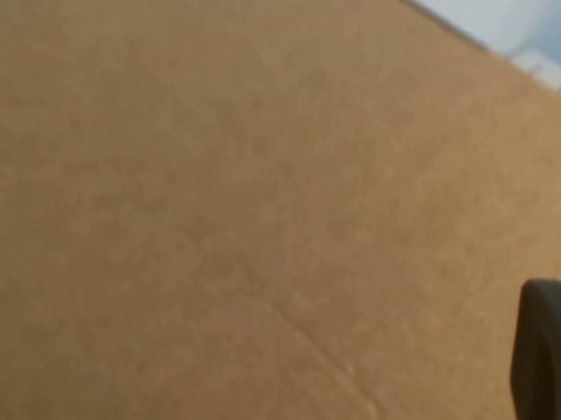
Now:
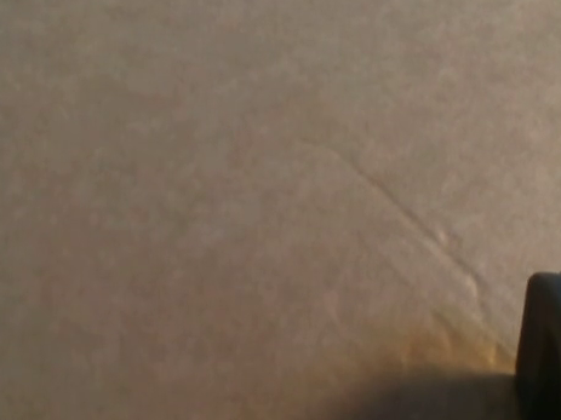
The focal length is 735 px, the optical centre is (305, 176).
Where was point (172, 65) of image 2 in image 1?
[142, 236]
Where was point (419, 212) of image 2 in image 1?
[333, 351]
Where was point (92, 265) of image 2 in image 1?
[71, 399]
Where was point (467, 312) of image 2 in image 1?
out of view
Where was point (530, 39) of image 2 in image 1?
[429, 208]
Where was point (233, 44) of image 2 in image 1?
[191, 217]
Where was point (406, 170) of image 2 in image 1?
[324, 316]
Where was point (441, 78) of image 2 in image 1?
[356, 241]
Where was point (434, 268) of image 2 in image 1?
[342, 396]
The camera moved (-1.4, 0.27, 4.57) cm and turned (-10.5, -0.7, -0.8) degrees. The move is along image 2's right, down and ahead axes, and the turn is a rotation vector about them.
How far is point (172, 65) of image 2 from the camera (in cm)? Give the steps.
Match in image 1: (142, 236)
Lens distortion: small
With the camera's turn undone = (142, 236) rotated by (10.5, 0.7, 0.8) degrees = (151, 99)
Parallax in y = 99 - 65 = 34 px
Pixels from centre = 99 - 176 = -77 px
Depth = (focal length * move down - pixels from centre * move ahead) / parallax = (735 * 0.27 - (-77) * 4.57) / 34 = (198.45 - (-351.89)) / 34 = 550.34 / 34 = 16.2 cm
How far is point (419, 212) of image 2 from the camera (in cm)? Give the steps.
Match in image 1: (333, 351)
Lens distortion: small
With the camera's turn undone = (333, 351) rotated by (10.5, 0.7, 0.8) degrees = (340, 214)
Parallax in x = 340 - 419 = -79 px
Pixels from centre = 340 - 305 = 35 px
Depth = (focal length * move right - pixels from centre * move ahead) / parallax = (735 * (-1.4) - 35 * 4.57) / (-79) = (-1029 - 159.95) / (-79) = -1188.95 / (-79) = 15.1 cm
